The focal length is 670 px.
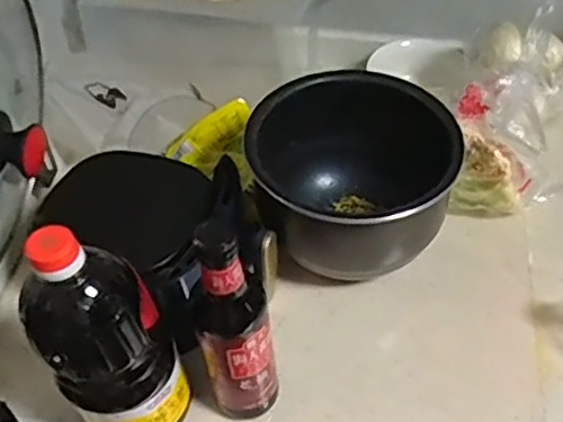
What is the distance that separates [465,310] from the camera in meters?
0.72

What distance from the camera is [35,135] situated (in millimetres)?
647

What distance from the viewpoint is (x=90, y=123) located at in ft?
2.72

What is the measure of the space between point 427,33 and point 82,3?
458mm

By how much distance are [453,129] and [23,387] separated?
52.7 centimetres

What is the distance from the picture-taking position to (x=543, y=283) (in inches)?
29.17

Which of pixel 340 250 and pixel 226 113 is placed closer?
pixel 340 250

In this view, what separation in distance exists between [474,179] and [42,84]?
0.49 meters

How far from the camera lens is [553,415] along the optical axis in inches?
24.84

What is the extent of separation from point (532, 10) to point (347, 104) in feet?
1.11

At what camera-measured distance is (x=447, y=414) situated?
644mm

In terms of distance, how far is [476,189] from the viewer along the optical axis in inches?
30.89

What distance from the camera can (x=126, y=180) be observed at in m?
0.75

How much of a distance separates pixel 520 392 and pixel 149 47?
0.72m

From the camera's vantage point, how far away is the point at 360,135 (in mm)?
778

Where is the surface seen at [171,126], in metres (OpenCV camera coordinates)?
(-0.127, -0.098, 0.848)

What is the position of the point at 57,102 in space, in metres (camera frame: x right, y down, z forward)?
(-0.249, -0.119, 0.831)

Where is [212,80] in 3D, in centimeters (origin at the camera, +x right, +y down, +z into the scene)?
(-9.7, -19.0, 104.6)
